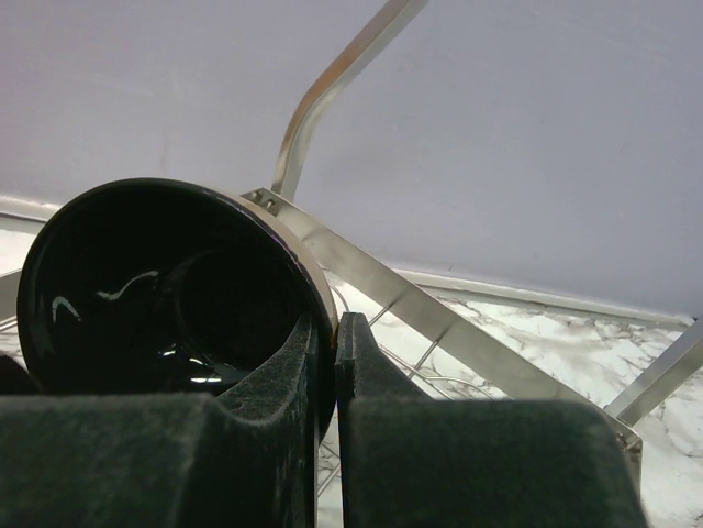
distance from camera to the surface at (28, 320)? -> 13.7 cm
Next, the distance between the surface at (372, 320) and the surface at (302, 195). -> 12.3 cm
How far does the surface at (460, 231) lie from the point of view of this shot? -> 42.0 cm
